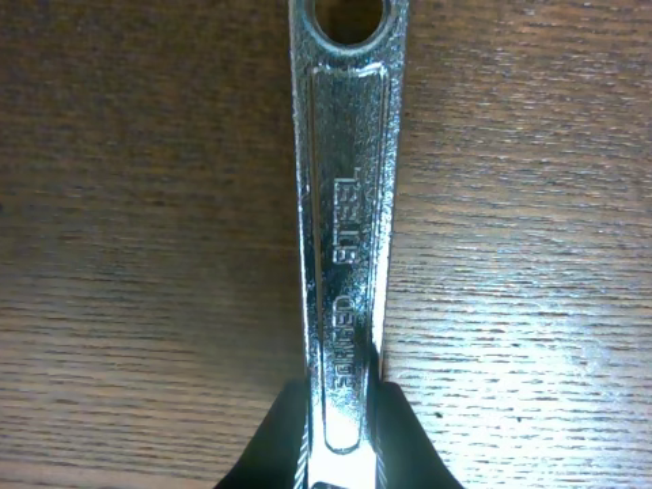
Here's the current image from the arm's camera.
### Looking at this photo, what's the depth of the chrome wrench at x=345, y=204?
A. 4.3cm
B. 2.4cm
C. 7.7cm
C

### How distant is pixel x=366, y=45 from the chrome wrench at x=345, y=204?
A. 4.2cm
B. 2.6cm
B

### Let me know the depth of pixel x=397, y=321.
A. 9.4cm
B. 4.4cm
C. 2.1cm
A

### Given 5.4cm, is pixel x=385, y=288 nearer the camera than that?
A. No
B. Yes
A

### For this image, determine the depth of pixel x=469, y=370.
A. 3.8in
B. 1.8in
A

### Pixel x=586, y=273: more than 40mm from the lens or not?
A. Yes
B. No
A

